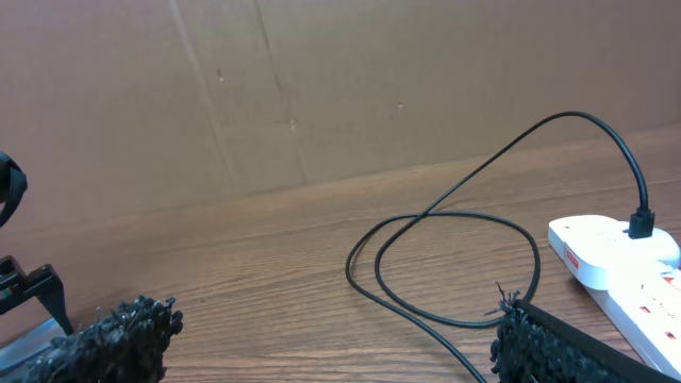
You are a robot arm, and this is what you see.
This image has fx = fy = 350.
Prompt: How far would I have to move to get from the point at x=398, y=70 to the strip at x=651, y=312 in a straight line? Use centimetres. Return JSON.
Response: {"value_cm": 44}

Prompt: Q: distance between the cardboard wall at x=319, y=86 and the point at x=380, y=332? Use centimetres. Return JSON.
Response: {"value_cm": 42}

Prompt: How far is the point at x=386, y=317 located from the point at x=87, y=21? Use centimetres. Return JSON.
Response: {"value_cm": 68}

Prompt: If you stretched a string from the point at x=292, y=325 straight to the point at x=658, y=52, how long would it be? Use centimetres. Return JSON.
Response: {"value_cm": 64}

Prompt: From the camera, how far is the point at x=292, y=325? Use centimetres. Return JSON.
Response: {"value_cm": 35}

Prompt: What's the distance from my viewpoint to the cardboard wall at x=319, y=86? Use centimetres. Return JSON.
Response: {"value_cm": 59}

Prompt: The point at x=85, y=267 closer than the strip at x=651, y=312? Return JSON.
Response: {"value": false}

